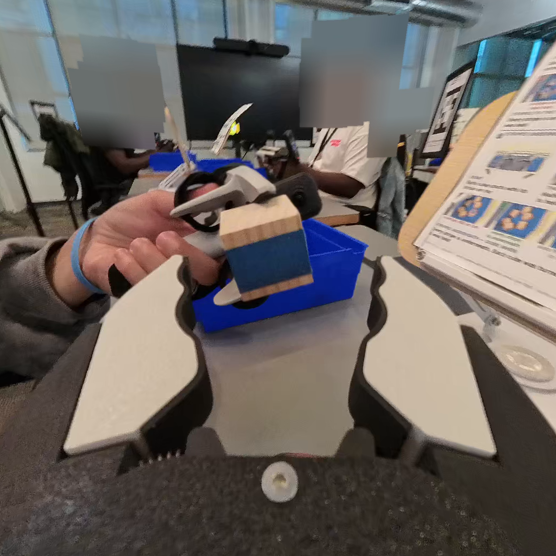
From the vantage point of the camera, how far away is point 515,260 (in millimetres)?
285

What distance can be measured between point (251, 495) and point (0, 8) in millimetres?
5945

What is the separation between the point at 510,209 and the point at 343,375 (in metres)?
0.259

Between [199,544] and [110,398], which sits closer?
[199,544]

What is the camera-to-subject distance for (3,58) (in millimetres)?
3851

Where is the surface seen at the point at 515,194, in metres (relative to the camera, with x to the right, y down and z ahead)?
(0.251, -0.088, 0.308)

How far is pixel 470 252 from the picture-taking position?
1.070ft

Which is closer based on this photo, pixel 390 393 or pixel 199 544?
pixel 199 544

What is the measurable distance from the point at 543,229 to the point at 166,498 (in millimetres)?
362

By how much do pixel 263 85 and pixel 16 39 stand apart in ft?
10.482

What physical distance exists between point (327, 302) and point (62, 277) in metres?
0.371

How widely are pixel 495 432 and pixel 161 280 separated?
3.97 inches

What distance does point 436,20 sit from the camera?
4704mm

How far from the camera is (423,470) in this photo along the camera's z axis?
6.1 cm

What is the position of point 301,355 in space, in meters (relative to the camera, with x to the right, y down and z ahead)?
(0.031, 0.104, 0.400)

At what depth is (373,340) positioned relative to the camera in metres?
0.081

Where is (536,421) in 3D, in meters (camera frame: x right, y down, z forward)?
(0.055, 0.030, 0.062)

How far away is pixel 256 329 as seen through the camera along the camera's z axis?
1.482 ft

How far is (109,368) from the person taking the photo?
74mm

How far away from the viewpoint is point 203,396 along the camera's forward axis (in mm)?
73
